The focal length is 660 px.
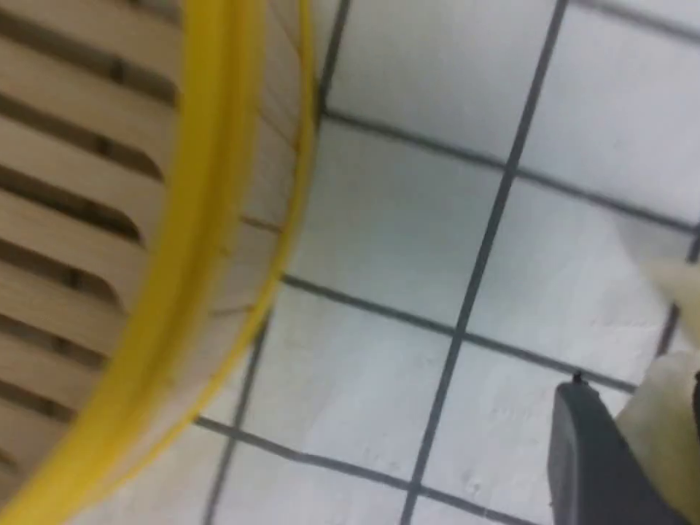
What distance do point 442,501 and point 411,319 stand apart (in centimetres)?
5.0

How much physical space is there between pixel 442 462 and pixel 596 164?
0.288 feet

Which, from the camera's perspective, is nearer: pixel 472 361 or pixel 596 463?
pixel 596 463

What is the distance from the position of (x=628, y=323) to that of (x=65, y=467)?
13.4cm

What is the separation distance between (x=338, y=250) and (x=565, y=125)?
66mm

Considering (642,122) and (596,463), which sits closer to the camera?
(596,463)

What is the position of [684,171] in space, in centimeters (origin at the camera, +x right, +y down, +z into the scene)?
(8.4, -2.3, 16.4)

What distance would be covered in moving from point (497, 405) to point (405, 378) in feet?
0.083

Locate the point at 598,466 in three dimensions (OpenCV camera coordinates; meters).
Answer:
(0.036, 0.030, 0.095)

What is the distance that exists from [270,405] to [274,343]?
0.056ft

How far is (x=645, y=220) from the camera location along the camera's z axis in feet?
0.545

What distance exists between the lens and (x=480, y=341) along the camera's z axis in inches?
6.81

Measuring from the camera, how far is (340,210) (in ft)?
0.566

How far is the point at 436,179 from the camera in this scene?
0.169m

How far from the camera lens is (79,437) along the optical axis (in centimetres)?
11.9

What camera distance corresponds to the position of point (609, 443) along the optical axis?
9.8 cm

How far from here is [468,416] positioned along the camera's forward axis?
6.89 inches

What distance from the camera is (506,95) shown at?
165mm

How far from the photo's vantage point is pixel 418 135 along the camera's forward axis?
0.553 feet

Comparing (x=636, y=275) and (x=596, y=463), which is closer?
(x=596, y=463)

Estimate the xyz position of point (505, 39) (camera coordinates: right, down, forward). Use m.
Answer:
(0.039, -0.055, 0.164)
